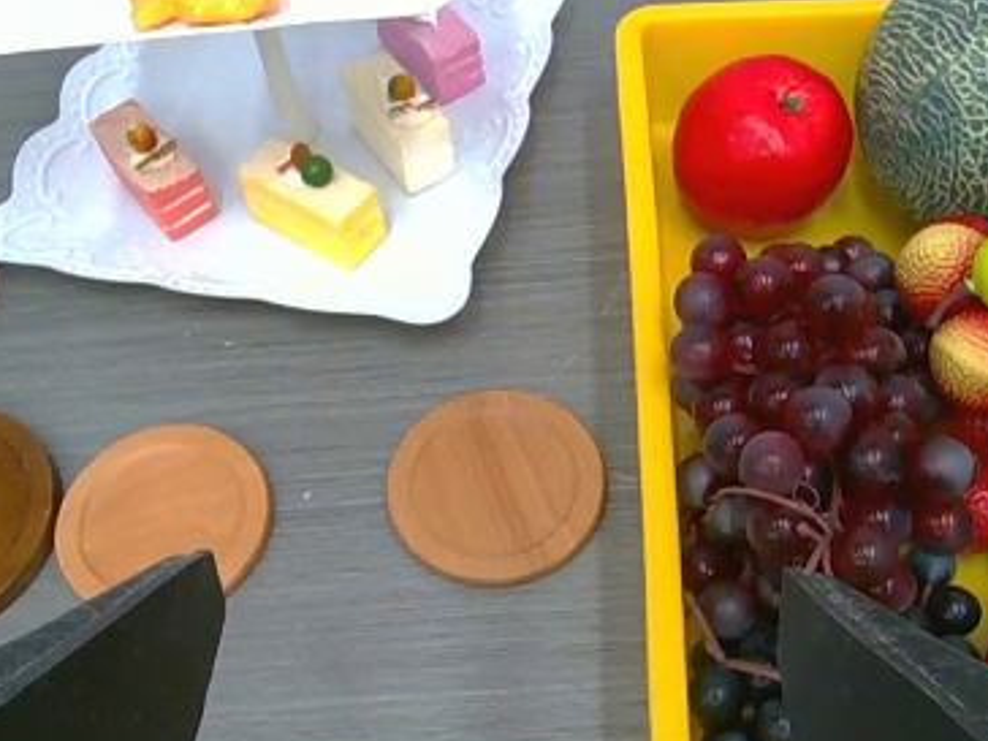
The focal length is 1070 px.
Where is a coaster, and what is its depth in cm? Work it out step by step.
Pixel: (498, 473)
Endpoints: (389, 488), (603, 488)
Size in the image = 603 - 389 = 214 px
Actual size ≈ 8.7 cm
Distance = focal length · actual size / size in the image = 1070 · 8.7 / 214 = 43.5 cm
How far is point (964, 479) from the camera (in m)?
0.324
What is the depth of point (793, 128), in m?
0.438
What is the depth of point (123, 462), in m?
0.451
